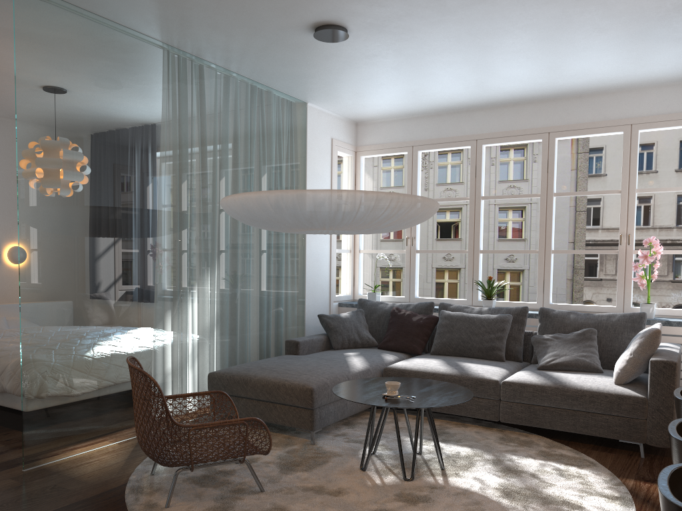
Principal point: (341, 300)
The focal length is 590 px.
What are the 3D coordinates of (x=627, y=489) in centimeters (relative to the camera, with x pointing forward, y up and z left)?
(328, -106, -160)

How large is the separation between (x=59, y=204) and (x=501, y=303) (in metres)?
4.00

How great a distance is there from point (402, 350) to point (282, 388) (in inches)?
62.3

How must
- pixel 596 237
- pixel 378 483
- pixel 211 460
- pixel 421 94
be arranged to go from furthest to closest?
pixel 596 237 > pixel 421 94 > pixel 378 483 > pixel 211 460

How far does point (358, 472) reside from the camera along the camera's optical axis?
3460mm

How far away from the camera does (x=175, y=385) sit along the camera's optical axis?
4421 millimetres

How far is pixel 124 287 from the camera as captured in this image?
3988mm

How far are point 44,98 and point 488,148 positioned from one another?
2448 inches

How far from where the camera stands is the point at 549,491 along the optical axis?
10.5ft

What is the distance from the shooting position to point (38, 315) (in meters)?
3.48

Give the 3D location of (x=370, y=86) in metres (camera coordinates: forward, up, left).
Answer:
(5.17, 1.87, -0.26)

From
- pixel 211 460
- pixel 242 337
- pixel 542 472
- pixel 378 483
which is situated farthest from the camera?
pixel 242 337

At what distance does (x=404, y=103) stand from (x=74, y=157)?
323 cm

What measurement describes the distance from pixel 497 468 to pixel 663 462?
3.68 ft

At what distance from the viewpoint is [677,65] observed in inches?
178

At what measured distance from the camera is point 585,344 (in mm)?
4597

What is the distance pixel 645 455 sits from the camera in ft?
12.7

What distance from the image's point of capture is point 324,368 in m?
4.47

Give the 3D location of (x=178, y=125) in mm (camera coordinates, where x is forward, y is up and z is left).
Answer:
(4339, 1285, 1195)

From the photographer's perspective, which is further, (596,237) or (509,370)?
(596,237)

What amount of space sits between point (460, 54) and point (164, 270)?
2.69 metres

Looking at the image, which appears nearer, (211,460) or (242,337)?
(211,460)

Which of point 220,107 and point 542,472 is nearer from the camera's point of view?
point 542,472
